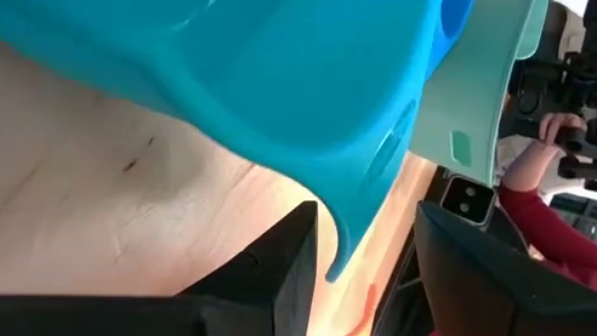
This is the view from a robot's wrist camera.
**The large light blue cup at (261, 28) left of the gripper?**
yes

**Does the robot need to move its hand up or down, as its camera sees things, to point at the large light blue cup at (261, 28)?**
up

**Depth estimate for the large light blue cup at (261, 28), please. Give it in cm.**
~8.9 cm

